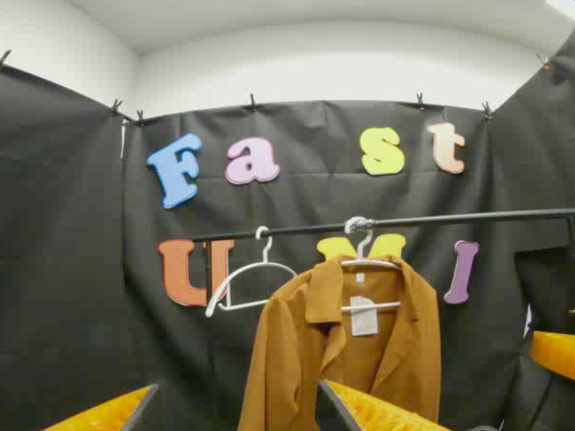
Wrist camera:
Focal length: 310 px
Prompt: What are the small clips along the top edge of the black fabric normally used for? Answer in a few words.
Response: Holding fabric in place

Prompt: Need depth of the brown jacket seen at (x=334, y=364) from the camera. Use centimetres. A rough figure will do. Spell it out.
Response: Forty-seven centimetres.

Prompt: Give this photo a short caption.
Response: Clothes rack before a black backdrop

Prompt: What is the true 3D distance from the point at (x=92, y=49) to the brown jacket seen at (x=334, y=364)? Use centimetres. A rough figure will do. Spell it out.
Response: Two hundred twenty-one centimetres.

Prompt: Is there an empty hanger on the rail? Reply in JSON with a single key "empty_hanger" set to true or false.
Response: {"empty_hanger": true}

